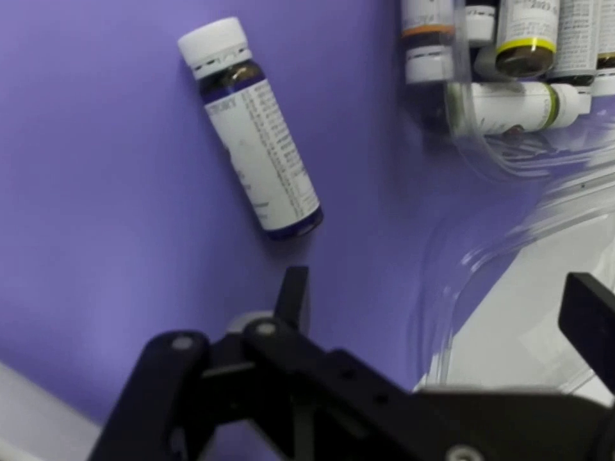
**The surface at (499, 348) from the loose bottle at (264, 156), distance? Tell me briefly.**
About 190 mm.

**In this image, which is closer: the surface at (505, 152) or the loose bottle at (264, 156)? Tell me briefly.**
The loose bottle at (264, 156) is nearer.

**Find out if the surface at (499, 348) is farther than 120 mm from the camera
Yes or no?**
Yes.

